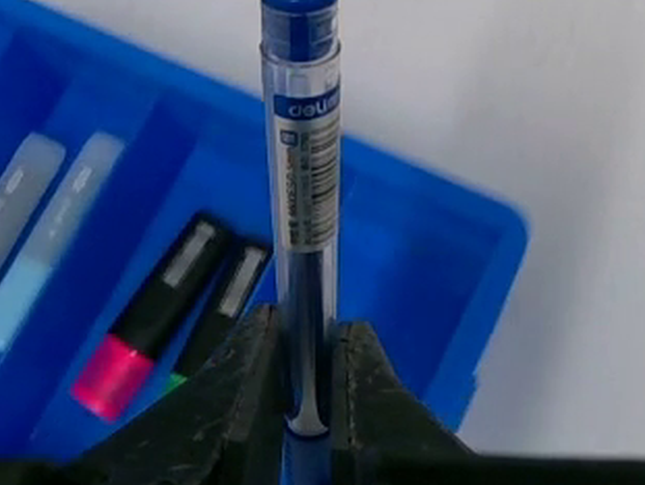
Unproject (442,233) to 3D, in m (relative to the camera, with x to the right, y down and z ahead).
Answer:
(0.051, -0.004, 0.344)

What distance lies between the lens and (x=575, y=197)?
0.388 metres

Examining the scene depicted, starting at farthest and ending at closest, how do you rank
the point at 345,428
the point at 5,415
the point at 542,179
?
the point at 542,179 > the point at 5,415 > the point at 345,428

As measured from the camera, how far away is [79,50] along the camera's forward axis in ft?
1.172

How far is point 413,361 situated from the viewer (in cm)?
37.4

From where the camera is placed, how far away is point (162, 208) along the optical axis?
0.408 meters

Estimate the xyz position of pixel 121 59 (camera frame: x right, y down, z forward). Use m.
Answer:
(-0.085, -0.077, 0.345)

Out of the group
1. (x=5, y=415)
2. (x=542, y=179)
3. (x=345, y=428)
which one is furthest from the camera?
(x=542, y=179)

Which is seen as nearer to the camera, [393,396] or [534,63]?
[393,396]

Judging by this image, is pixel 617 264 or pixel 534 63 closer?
pixel 617 264

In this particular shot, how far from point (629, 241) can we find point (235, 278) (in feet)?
0.609

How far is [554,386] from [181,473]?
317mm

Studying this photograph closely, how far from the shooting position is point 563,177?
0.391 meters

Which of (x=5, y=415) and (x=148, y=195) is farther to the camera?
(x=148, y=195)

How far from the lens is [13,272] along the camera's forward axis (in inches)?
15.51

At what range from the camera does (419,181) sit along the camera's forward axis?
1.031 ft

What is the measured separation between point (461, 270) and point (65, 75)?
21.9cm

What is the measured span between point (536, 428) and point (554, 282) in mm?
68

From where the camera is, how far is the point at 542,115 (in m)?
0.401

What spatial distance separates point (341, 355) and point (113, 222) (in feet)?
0.902

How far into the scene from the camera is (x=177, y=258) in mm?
387

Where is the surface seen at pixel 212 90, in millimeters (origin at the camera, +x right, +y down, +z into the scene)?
(-45, -62, 335)
